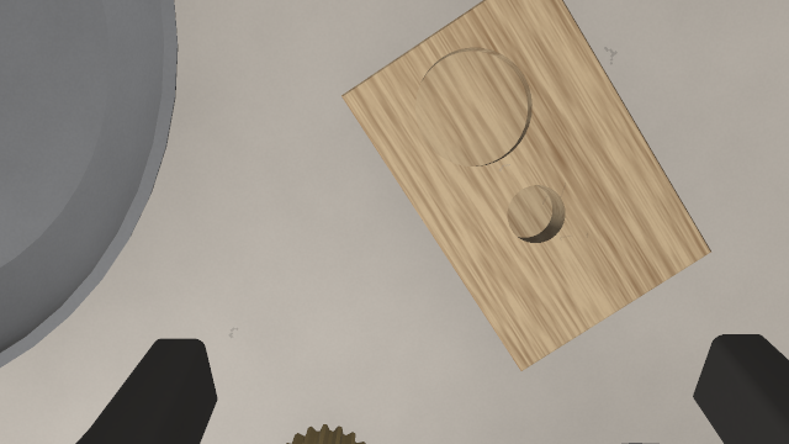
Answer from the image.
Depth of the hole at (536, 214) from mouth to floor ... 1.1 cm
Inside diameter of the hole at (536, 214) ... 1.5 cm
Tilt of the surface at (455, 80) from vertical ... 90 degrees
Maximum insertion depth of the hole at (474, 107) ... 0.4 cm
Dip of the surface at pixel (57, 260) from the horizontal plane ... 29 degrees
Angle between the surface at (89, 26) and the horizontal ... 0 degrees
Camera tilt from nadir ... 6 degrees
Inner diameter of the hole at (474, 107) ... 3.0 cm
